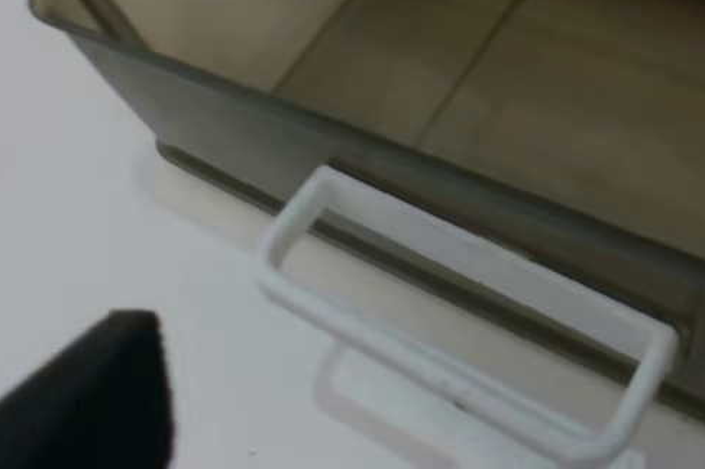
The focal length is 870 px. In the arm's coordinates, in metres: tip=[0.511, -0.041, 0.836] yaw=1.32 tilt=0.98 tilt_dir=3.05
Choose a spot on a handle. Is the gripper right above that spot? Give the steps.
Handle: at (424, 362)
Going straight down, the gripper lands: below the image
Offset right in the image ≈ -0.026 m
Offset up in the image ≈ 0.028 m
Image right, in the arm's axes = (cos(yaw), sin(yaw)) = (cos(1.32), sin(1.32)) = (0.248, 0.969)
Image up, in the arm's axes = (-sin(yaw), cos(yaw)) = (-0.969, 0.248)
Move = offset right × image right + offset up × image up = -0.026 × (0.248, 0.969) + 0.028 × (-0.969, 0.248) = (-0.034, -0.018) m
Target = tip + move = (0.511, -0.041) + (-0.034, -0.018) = (0.477, -0.059) m
Length of the move = √((-0.034)² + (-0.018)²) = 0.038 m
Lined up (within 0.02 m)? 0.038 ≥ 0.02, so no
